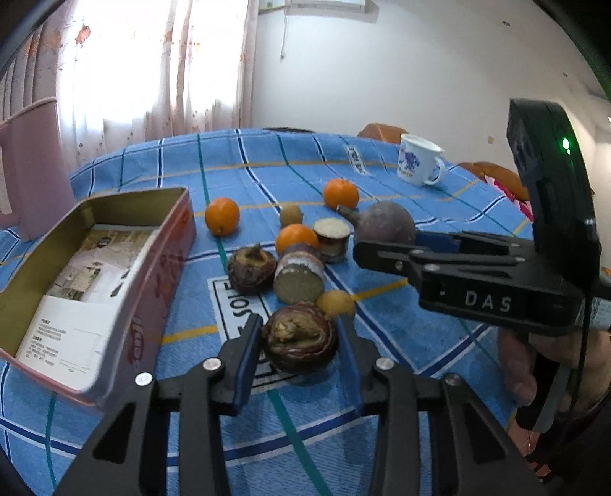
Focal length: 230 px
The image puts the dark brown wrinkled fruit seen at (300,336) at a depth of 104 mm.
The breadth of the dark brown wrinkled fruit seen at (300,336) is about 36 mm.
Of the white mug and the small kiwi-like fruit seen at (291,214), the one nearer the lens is the small kiwi-like fruit.
